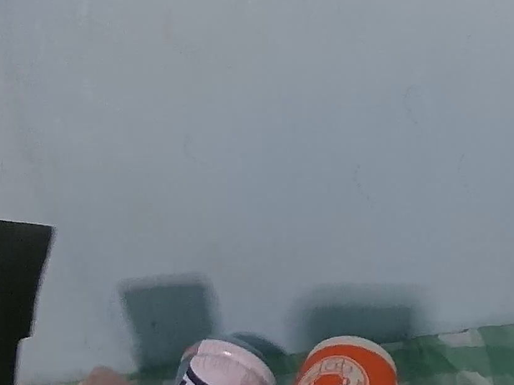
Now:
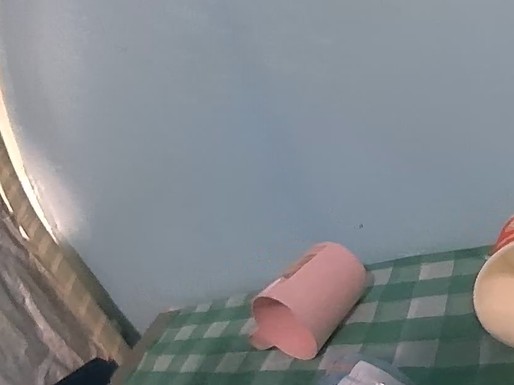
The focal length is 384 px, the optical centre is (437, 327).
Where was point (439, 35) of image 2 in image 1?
[219, 53]
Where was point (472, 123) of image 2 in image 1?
[267, 191]
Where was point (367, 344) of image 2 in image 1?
out of view
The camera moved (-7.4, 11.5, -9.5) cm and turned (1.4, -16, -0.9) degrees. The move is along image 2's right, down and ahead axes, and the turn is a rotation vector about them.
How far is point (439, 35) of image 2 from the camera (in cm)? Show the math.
Same point in image 1: (219, 53)
Lens distortion: too large to triangulate
Depth by eye ≈ 27.0 cm
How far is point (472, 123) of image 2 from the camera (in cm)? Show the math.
Same point in image 1: (267, 191)
Lens distortion: too large to triangulate
Depth by eye ≈ 32.7 cm
